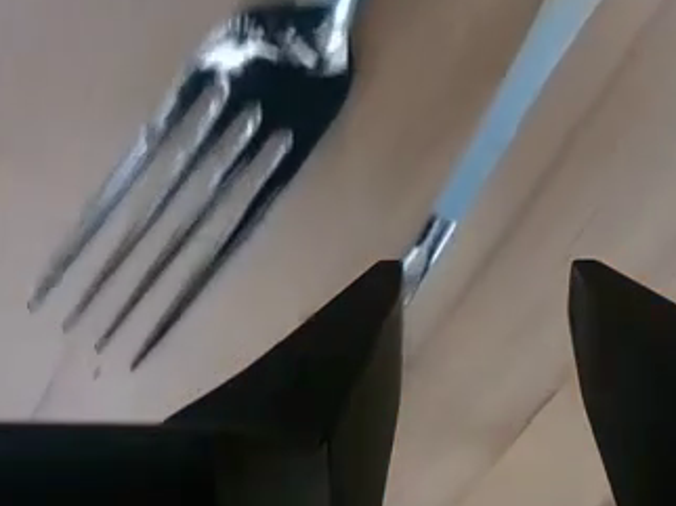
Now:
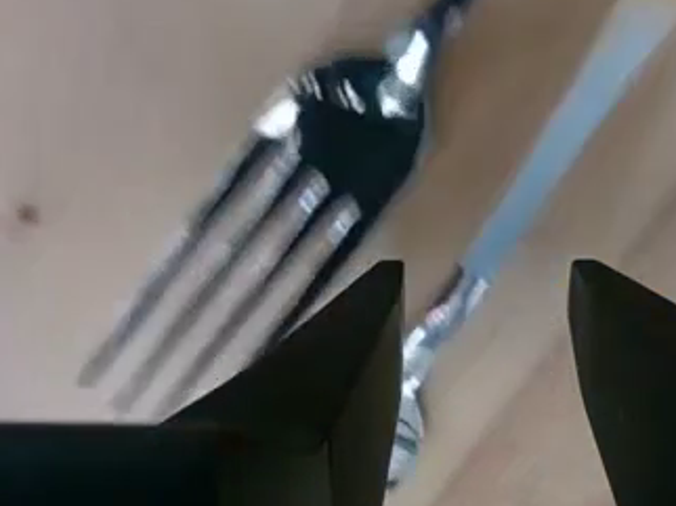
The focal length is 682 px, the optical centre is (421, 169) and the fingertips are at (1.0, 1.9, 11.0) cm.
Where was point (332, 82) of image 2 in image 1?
[264, 20]
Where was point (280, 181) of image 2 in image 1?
[219, 110]
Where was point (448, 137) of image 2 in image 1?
[375, 71]
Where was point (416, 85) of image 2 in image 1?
[346, 23]
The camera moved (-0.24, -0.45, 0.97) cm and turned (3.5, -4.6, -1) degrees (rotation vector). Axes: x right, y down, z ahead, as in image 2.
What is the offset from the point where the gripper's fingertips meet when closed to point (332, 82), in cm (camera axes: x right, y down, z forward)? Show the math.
Same point in image 1: (264, 20)
Lens distortion: small
With the camera's turn undone = (264, 20) rotated by (-3.5, 4.6, 1) degrees = (324, 63)
Shift in y = 63 - 82 = -19 px
Pixels from centre = 63 - 169 = -106 px
Depth = (focal length * move down - pixels from centre * move ahead) / shift = (682 * (-0.45) - (-106) * 0.97) / (-19) = (-306.9 - (-102.82)) / (-19) = -204.08 / (-19) = 10.7 cm
Right of the camera = (x - centre x) * depth / focal length = (332 - 421) * 10.7 / 682 = -1.4 cm
Down from the camera = (y - centre y) * depth / focal length = (82 - 169) * 10.7 / 682 = -1.4 cm
Offset = (right, down, depth) - fingertips = (-1.4, -1.4, 10.7) - (1.0, 1.9, 11.0) = (-2.4, -3.3, -0.3) cm
Is that point where the fingertips would close? no
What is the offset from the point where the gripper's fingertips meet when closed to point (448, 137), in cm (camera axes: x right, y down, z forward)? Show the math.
Same point in image 1: (375, 71)
Lens distortion: small
With the camera's turn undone = (375, 71) rotated by (-3.5, 4.6, 1) degrees = (431, 113)
Shift in y = 113 - 137 = -24 px
Pixels from centre = 113 - 169 = -56 px
Depth = (focal length * move down - pixels from centre * move ahead) / shift = (682 * (-0.45) - (-56) * 0.97) / (-24) = (-306.9 - (-54.32)) / (-24) = -252.58 / (-24) = 10.5 cm
Right of the camera = (x - centre x) * depth / focal length = (448 - 421) * 10.5 / 682 = 0.4 cm
Down from the camera = (y - centre y) * depth / focal length = (137 - 169) * 10.5 / 682 = -0.5 cm
Offset = (right, down, depth) - fingertips = (0.4, -0.5, 10.5) - (1.0, 1.9, 11.0) = (-0.6, -2.4, -0.5) cm
Is that point where the fingertips would close? no
